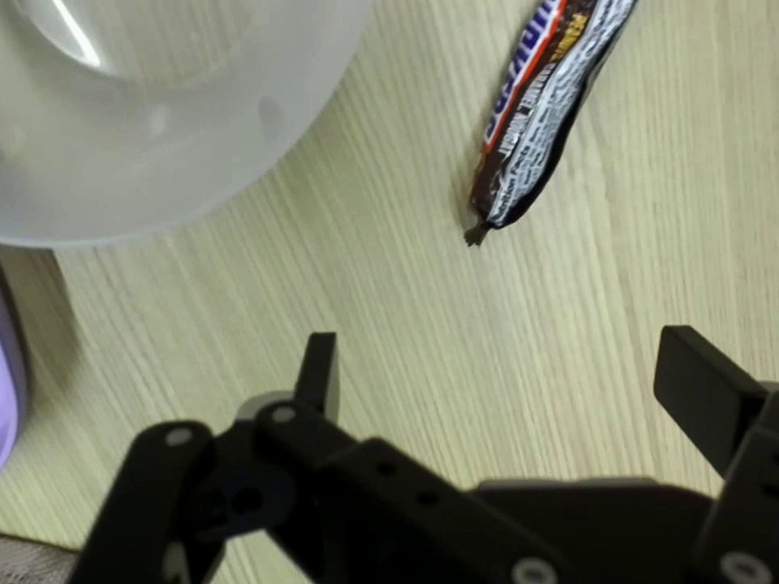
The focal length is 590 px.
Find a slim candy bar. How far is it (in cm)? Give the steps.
Pixel: (537, 106)
Opposite edges: (500, 89), (573, 124)
Size in the image = sqrt((573 - 500)**2 + (124 - 89)**2) = 81 px
True size ~ 3.2 cm
Depth = focal length * true size / size in the image = 590 * 3.2 / 81 = 23.3 cm
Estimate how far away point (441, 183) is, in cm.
26.4
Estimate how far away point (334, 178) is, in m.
0.26
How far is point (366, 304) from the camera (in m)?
0.28
